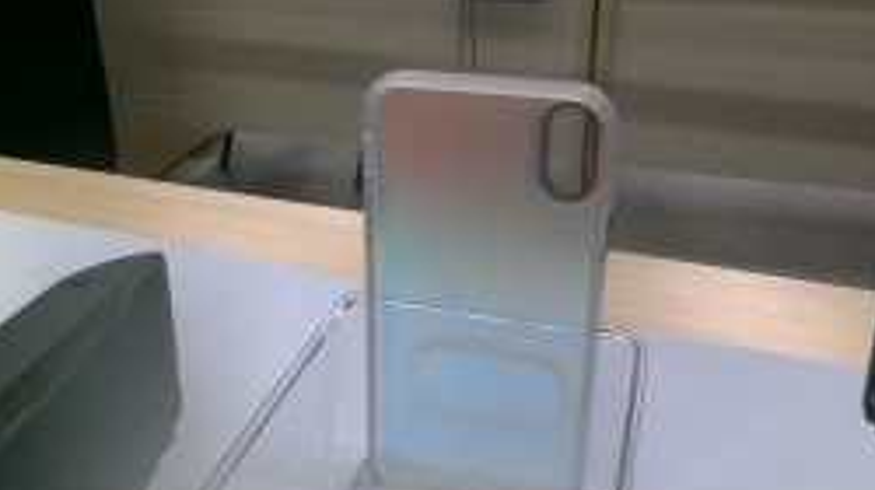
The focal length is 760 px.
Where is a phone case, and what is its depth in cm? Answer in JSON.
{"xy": [488, 148], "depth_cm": 22.3}
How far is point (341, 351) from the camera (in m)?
0.344
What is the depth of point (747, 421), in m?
0.302
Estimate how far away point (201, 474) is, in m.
0.282
